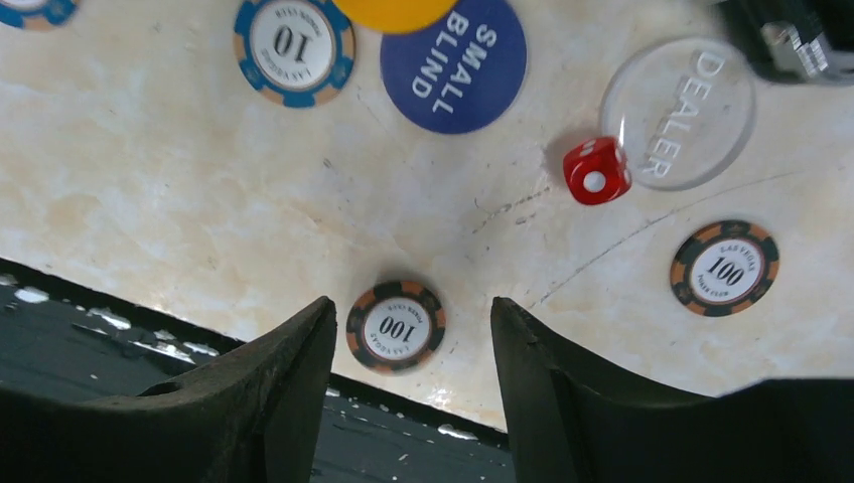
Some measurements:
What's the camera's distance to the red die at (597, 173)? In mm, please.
The depth is 138 mm.
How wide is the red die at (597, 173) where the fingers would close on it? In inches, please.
0.7 in or so.
